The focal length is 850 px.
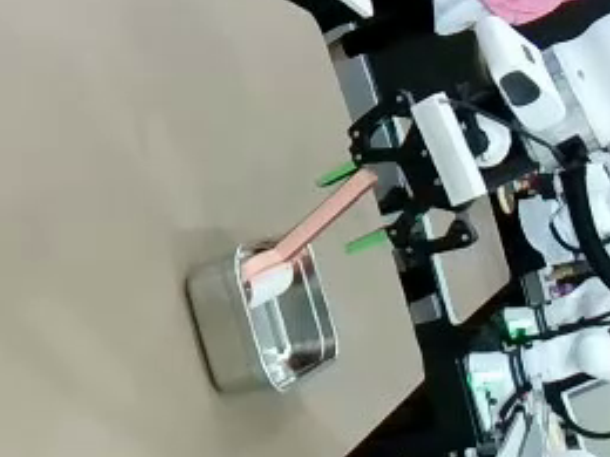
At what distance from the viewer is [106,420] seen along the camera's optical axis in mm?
548

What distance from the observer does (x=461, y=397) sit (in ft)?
6.93

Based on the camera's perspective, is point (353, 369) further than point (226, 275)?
Yes

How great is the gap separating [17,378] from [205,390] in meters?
0.22

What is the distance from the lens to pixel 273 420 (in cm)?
77.3

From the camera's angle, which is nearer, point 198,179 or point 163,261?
point 163,261

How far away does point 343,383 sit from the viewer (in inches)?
38.00

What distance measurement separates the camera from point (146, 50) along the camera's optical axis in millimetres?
764

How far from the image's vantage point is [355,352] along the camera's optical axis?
103.7 centimetres

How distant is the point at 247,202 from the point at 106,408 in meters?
0.36

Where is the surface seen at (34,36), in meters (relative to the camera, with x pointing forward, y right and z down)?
(0.604, -0.199, -0.146)

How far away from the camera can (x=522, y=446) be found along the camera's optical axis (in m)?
2.43

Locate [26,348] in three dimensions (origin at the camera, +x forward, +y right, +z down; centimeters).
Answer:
(49.8, -16.9, 7.3)

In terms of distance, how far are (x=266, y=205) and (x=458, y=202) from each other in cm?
34.6

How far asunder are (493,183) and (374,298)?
1.782 ft

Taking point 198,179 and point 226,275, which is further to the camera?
point 198,179

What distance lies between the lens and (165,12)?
82.6 cm

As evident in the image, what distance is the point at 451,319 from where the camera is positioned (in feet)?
7.02

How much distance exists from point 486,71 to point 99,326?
0.34 meters

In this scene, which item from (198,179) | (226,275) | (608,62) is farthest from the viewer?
(198,179)

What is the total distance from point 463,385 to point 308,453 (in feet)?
4.45

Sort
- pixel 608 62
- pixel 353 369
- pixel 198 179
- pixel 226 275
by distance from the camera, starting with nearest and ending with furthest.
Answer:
pixel 608 62
pixel 226 275
pixel 198 179
pixel 353 369

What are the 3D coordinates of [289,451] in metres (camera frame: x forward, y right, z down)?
(0.786, -0.011, 0.209)
